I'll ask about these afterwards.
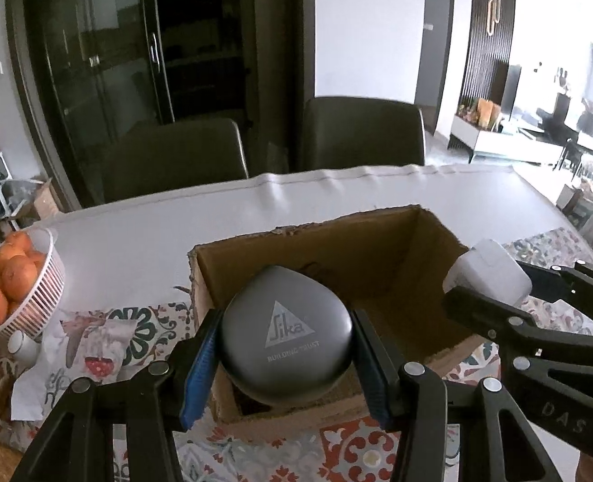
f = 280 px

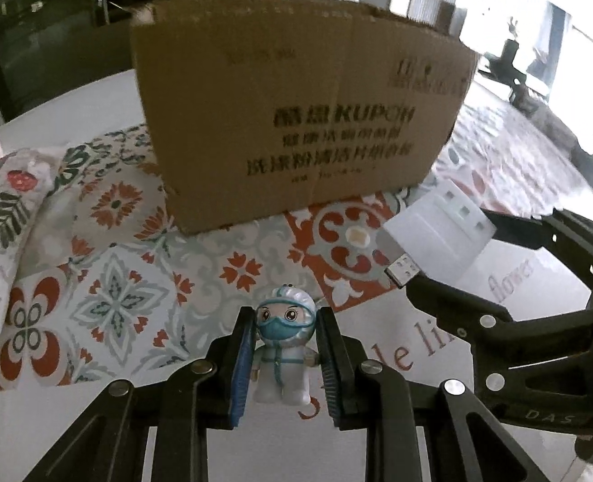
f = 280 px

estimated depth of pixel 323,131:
16 cm
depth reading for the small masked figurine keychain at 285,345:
10 cm
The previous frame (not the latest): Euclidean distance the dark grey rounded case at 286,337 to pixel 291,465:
23 cm
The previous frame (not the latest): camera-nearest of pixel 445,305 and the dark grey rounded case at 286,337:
The dark grey rounded case at 286,337
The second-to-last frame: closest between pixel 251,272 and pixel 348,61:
Pixel 251,272
